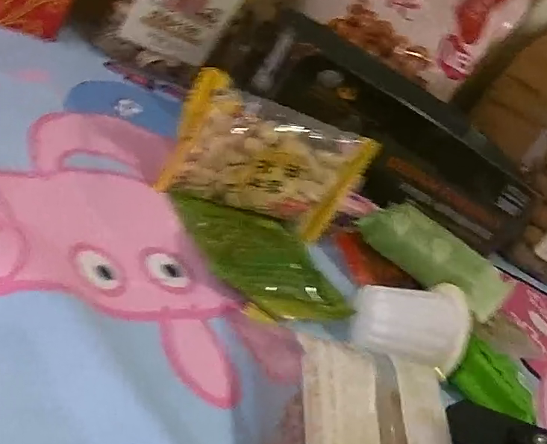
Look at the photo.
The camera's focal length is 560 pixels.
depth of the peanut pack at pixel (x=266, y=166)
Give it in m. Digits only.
0.258
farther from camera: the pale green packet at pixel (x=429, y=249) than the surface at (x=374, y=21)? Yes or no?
no
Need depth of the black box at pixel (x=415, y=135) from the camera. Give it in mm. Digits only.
317
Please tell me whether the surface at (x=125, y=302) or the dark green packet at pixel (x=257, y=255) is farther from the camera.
dark green packet at pixel (x=257, y=255)
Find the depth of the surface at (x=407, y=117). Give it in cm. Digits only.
31.0
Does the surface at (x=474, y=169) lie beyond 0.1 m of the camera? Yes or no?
yes
